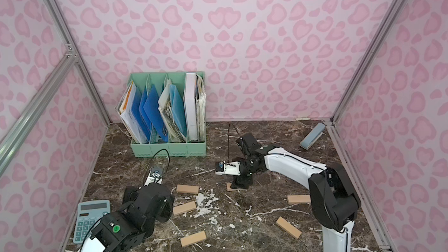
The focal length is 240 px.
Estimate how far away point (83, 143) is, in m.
1.063
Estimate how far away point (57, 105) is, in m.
0.892
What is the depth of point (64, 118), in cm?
93.7
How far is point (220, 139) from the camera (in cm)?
116.1
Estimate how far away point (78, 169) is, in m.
1.024
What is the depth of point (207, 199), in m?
0.958
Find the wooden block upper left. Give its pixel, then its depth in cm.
(190, 189), 98.6 cm
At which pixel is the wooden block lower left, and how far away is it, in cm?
(200, 236), 85.8 cm
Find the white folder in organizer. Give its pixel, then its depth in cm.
(190, 104), 96.1 cm
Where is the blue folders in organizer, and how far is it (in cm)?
(148, 113), 100.8 cm
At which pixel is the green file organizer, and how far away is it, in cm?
(160, 114), 97.3 cm
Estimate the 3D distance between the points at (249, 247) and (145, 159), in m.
0.580
